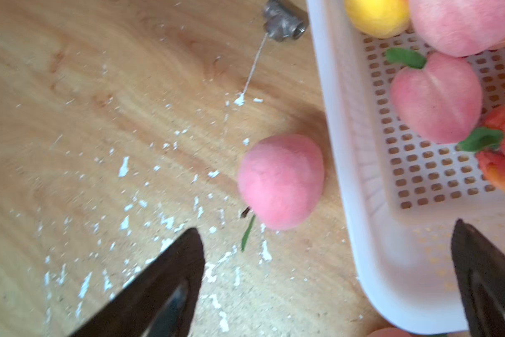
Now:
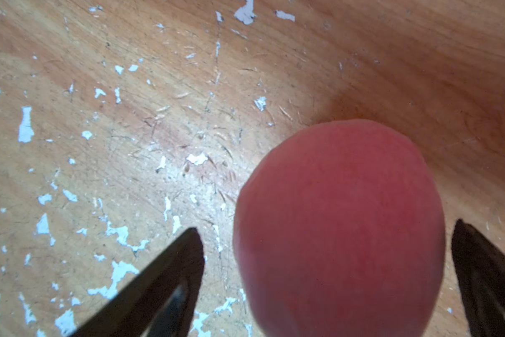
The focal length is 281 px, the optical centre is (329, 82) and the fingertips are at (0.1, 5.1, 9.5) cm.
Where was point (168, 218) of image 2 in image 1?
[196, 209]
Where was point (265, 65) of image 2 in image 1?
[248, 123]
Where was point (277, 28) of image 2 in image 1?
[254, 105]
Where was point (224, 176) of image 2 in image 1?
[226, 181]
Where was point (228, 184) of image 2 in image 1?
[228, 185]
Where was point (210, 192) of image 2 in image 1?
[219, 191]
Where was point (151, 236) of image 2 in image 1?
[186, 221]
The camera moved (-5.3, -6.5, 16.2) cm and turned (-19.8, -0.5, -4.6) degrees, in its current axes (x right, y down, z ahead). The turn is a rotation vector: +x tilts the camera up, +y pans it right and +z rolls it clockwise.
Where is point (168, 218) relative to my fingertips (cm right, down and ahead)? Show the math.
In image 1: (196, 209)
Lens distortion: small
Corrected for the turn = (196, 209) rotated by (19.8, 0.5, 4.6) degrees = (204, 94)
Parallax in y = 94 − 218 = -124 px
Pixels from centre = 94 − 82 = 12 px
Depth = (focal length × move down − pixels from centre × move ahead) ÷ parallax = (281 × (-6.5) − 12 × 16.2) ÷ (-124) = (-1826.5 − 194.4) ÷ (-124) = -2020.9 ÷ (-124) = 16.3 cm
Right of the camera ≈ -9.4 cm
Down from the camera ≈ 7.4 cm
From the fingertips = (right, down, depth) − fingertips = (-9.4, 7.4, 16.3) − (0.1, 5.1, 9.5) = (-9.5, 2.3, 6.8) cm
Between the fingers? no
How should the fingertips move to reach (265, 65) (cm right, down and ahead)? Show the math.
In image 1: (248, 123)
Lens distortion: small, but non-square pixels can throw off triangulation
Depth ≈ 14.7 cm
Right of the camera = (x − centre x) × depth ÷ focal length = (265 − 329) × 14.7 ÷ 281 = -3.3 cm
Down from the camera = (y − centre y) × depth ÷ focal length = (65 − 82) × 14.7 ÷ 281 = -0.9 cm
From the fingertips = (right, down, depth) − fingertips = (-3.3, -0.9, 14.7) − (0.1, 5.1, 9.5) = (-3.4, -6.0, 5.2) cm
Between the fingers? no
